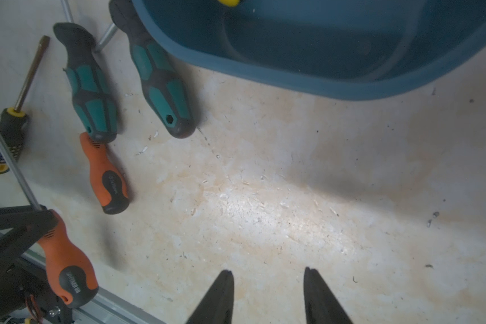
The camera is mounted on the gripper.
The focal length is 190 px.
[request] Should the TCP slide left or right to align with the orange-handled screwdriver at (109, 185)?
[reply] Left
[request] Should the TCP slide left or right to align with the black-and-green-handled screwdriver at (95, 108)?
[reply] Left
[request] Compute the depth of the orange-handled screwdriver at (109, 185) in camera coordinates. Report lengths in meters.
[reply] About 0.19 m
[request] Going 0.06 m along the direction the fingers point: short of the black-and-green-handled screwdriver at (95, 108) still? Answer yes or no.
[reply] Yes
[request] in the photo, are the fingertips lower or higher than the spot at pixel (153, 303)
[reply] Higher
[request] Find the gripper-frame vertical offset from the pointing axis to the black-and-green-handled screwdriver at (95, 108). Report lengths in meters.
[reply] Up: 0.05 m
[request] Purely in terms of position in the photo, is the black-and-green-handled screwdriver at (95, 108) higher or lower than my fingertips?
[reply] Higher
